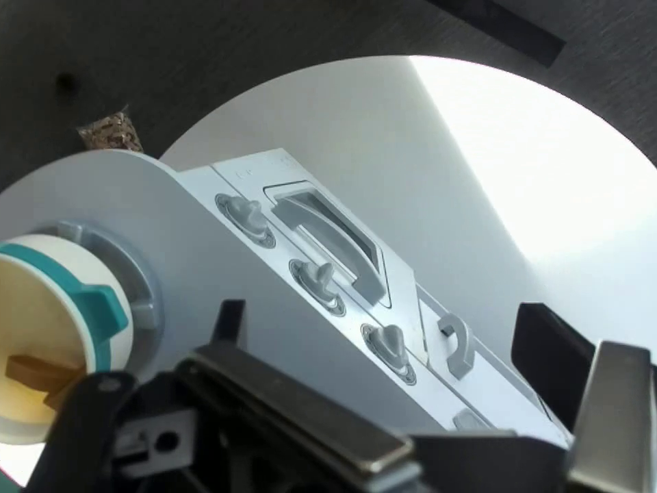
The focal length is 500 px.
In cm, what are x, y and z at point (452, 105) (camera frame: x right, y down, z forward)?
(17.0, -19.7, 71.6)

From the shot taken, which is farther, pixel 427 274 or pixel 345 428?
pixel 427 274

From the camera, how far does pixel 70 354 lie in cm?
32.8

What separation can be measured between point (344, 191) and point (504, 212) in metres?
0.23

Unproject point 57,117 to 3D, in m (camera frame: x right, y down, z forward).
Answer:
(-0.865, -0.412, 1.541)

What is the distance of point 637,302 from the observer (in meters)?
0.76

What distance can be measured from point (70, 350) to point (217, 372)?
10.72 inches

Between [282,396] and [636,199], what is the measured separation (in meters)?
0.77

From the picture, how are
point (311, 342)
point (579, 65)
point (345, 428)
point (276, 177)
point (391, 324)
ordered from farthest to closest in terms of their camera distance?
point (579, 65), point (276, 177), point (391, 324), point (311, 342), point (345, 428)

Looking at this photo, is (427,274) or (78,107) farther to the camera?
(78,107)

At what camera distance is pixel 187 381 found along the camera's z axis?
0.10 m

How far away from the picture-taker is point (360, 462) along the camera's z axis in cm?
7.5

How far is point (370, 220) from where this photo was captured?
768 millimetres

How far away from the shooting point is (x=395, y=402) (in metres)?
0.34

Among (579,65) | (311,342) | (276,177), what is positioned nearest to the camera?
(311,342)

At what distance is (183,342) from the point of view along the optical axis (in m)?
0.34

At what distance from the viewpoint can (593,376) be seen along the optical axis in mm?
124

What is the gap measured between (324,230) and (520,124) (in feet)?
1.37

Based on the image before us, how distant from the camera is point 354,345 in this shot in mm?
337

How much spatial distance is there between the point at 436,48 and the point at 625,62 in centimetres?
48.6

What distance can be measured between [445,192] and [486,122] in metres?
0.11

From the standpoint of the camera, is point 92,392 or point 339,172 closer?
point 92,392

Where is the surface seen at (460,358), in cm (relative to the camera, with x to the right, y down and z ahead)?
(12.0, 10.2, 46.9)
